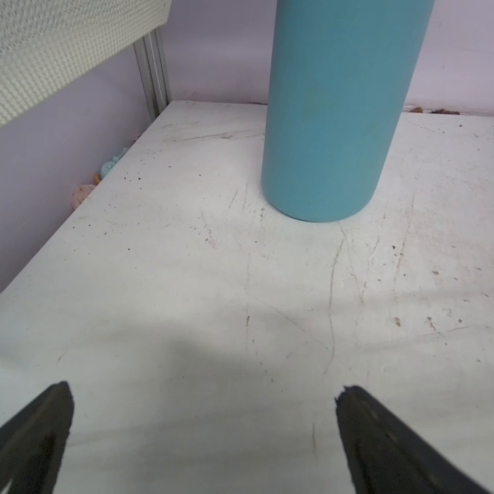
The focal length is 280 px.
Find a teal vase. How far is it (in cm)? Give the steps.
Pixel: (334, 107)
Opposite edges: (268, 101), (401, 113)
Size in pixels = sqrt((401 - 268)^2 + (113 - 101)^2) = 134 px
True size ≈ 8.8 cm
Depth = focal length * true size / size in pixels = 280 * 8.8 / 134 = 18.4 cm
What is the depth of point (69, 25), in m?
0.130
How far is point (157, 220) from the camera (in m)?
0.273
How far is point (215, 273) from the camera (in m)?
0.225
